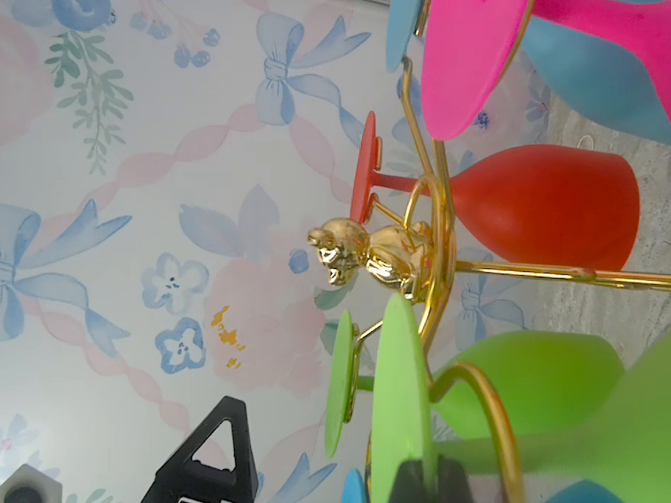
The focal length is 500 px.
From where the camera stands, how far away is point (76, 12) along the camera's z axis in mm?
655

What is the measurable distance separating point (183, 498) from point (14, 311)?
0.387m

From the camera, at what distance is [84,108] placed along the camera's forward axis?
655mm

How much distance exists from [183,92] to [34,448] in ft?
1.382

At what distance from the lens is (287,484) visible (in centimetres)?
69.4

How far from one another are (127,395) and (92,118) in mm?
313

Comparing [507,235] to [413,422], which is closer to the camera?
[413,422]

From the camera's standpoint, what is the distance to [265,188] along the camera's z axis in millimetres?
677

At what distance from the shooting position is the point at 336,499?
703mm

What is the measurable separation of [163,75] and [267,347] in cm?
35.0

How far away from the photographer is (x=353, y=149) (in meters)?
0.689

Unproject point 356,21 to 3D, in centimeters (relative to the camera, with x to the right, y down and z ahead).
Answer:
(3.2, -30.7, 68.5)

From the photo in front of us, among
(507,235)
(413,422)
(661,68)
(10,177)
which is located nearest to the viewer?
(413,422)

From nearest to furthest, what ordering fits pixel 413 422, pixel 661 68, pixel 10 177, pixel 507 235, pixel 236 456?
1. pixel 413 422
2. pixel 661 68
3. pixel 507 235
4. pixel 236 456
5. pixel 10 177

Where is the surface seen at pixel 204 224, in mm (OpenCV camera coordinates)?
(-157, -35, 668)

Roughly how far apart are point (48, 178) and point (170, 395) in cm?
28.0

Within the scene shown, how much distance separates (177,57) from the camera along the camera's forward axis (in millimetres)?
666

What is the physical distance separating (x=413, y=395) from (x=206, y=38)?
0.665m

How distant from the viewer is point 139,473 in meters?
0.669

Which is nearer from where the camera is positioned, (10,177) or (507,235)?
(507,235)

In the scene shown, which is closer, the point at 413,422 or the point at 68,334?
the point at 413,422

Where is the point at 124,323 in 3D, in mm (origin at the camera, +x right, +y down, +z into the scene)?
(-240, 76, 659)

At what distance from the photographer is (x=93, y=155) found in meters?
0.655
